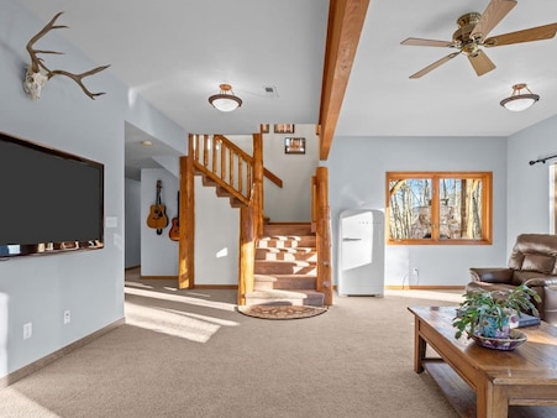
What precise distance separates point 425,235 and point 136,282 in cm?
542

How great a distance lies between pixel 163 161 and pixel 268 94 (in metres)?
3.04

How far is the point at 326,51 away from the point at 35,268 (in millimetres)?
2932

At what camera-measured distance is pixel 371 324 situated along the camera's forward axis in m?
4.06

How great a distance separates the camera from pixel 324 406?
2219 millimetres

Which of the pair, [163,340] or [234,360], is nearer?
[234,360]

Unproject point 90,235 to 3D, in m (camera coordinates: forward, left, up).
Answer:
(3.44, 1.63, -0.24)

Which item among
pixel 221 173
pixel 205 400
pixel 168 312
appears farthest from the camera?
pixel 221 173

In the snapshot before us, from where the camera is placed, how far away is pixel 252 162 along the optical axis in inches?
285

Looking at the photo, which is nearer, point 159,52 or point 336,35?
point 336,35

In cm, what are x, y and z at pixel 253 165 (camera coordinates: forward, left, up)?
(690, 42, 78)

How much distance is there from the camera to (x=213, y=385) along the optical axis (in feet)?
8.46

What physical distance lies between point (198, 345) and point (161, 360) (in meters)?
0.42

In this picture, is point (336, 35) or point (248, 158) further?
point (248, 158)

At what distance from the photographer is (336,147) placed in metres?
6.46

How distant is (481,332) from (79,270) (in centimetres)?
324

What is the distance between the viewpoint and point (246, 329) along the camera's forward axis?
394cm

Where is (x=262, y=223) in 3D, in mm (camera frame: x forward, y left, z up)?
(6821, 267, -266)

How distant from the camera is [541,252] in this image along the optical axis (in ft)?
14.0

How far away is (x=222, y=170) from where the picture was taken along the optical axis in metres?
6.91

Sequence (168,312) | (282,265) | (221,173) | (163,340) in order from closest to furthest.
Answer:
(163,340)
(168,312)
(282,265)
(221,173)

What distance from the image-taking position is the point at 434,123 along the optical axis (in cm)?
549

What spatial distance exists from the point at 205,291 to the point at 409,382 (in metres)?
4.41
